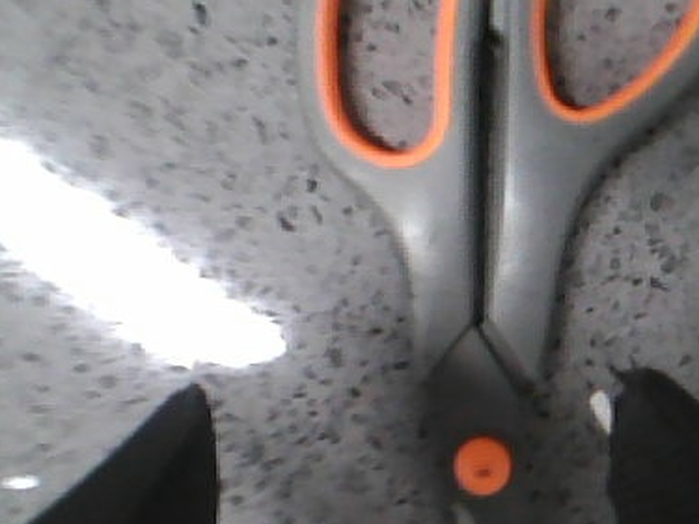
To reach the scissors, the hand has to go right.
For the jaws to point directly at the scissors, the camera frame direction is up.
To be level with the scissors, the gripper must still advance 5.3 cm.
